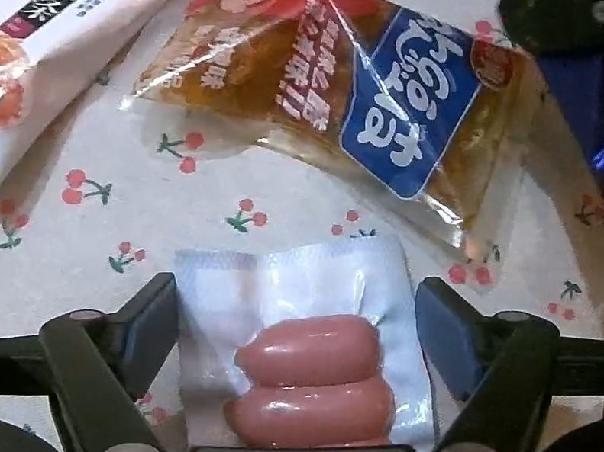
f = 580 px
Input: Would the blue label located at (412, 89) make it through a 2 cm-wide passage? Return a boolean.
Output: false
Input: What's the straight distance from the blue label located at (412, 89) over to the white noodle-snack bag located at (5, 62)?
Output: The blue label located at (412, 89) and the white noodle-snack bag located at (5, 62) sit about 13.3 cm from each other.
Input: Please tell me the depth of the white noodle-snack bag located at (5, 62) as seen from the camera.
Output: The distance from the camera to the white noodle-snack bag located at (5, 62) is 17.1 cm.
Input: Guess how far the blue label located at (412, 89) is from the lens.
Output: The blue label located at (412, 89) has a depth from the camera of 17.1 cm.
